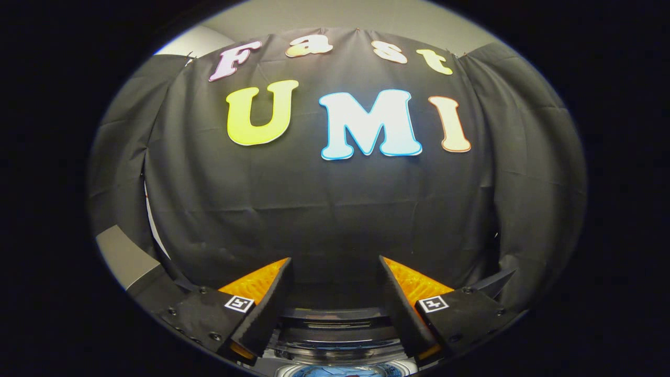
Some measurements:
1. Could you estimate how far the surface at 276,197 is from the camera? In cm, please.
58.8 centimeters
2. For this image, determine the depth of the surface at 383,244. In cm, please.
59.9 centimeters
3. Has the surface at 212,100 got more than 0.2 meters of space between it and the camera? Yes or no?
Yes
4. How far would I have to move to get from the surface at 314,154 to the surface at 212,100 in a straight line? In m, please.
0.597 meters
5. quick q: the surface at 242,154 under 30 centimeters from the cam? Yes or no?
No
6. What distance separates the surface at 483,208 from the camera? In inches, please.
21.9 inches
